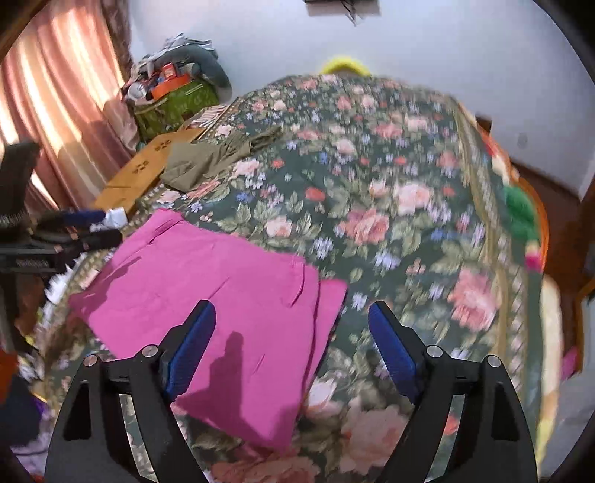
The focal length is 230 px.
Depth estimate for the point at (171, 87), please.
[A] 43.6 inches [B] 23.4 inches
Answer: [A] 43.6 inches
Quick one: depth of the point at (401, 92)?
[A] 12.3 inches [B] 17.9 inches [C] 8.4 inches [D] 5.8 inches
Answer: [B] 17.9 inches
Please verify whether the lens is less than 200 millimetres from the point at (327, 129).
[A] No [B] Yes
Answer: [A] No
